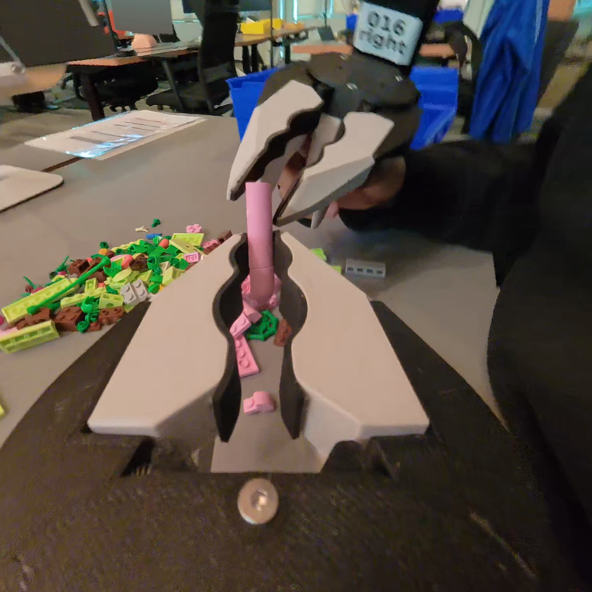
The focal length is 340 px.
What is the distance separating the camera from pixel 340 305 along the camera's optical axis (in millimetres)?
95

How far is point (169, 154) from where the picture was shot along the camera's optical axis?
0.530m

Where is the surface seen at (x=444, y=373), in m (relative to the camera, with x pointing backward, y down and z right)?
(-0.079, 0.016, 0.031)

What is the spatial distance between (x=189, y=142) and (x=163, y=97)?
1965 millimetres

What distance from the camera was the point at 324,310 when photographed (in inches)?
3.66

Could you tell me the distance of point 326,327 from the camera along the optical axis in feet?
0.289

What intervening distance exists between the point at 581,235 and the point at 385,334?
18.1cm

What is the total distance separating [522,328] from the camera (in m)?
0.219

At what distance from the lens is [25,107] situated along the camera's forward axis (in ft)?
12.244

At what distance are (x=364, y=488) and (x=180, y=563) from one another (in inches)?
1.08

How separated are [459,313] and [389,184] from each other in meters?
0.110

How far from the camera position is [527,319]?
22.2 centimetres

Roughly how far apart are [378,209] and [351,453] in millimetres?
290

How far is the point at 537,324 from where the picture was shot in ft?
0.695

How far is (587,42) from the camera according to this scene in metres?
3.767

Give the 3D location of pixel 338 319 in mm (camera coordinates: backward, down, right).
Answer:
(-91, 5, 10)

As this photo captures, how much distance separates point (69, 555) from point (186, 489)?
0.016 metres

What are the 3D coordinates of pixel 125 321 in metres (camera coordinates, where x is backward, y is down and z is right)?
(-0.084, 0.006, -0.044)
